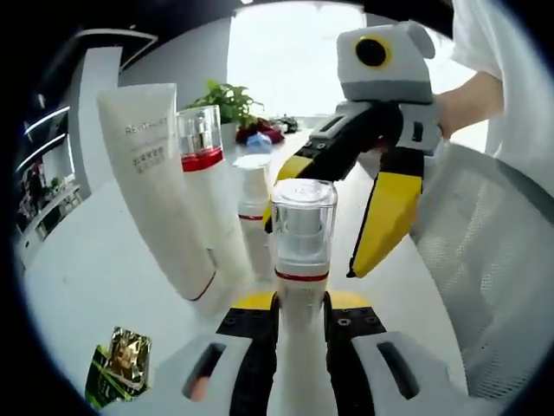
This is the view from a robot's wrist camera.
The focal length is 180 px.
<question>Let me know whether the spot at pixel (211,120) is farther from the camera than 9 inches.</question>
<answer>No</answer>
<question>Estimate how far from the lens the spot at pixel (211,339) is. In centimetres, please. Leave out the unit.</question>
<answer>5.6</answer>
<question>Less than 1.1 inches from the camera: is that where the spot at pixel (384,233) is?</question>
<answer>No</answer>
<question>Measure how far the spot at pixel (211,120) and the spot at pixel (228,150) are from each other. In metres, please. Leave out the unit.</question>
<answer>0.697</answer>
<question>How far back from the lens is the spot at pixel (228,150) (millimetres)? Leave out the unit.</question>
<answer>748</answer>
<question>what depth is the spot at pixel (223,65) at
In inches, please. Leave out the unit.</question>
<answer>62.8</answer>
